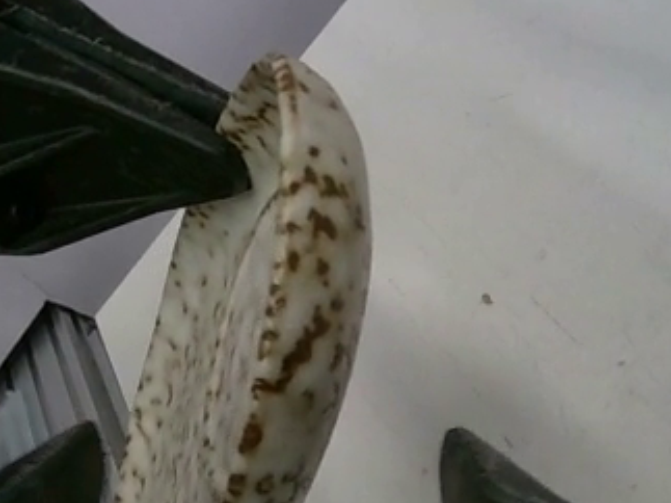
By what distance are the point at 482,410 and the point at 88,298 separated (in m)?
0.388

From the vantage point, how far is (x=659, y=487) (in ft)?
0.903

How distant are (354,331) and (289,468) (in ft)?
0.073

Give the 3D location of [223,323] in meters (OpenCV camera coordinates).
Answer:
(-0.027, 0.017, 0.193)

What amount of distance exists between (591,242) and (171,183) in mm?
206

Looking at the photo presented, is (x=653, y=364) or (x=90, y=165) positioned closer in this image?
(x=90, y=165)

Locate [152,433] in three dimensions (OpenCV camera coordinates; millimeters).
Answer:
(-53, 53, 230)

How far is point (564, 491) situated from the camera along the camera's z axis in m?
0.297

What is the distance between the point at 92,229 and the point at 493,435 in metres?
0.191

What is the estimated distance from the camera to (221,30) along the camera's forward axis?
568 mm

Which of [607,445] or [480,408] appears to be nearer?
[607,445]

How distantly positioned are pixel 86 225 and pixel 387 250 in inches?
8.87

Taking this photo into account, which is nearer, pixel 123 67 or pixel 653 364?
pixel 123 67

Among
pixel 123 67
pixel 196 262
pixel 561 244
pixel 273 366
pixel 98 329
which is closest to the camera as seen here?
pixel 273 366

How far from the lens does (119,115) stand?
0.596 ft

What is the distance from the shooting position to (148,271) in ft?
1.835

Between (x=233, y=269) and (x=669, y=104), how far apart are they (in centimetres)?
22.9

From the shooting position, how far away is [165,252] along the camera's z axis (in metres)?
0.554

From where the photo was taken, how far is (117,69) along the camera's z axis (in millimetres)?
188

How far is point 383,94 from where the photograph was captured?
0.472 m

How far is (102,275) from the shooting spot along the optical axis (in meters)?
0.624

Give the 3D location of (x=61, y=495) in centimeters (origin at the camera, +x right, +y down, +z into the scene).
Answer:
(-4.2, 3.8, 12.0)

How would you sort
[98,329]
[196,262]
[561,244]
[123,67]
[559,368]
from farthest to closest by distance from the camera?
1. [98,329]
2. [561,244]
3. [559,368]
4. [196,262]
5. [123,67]
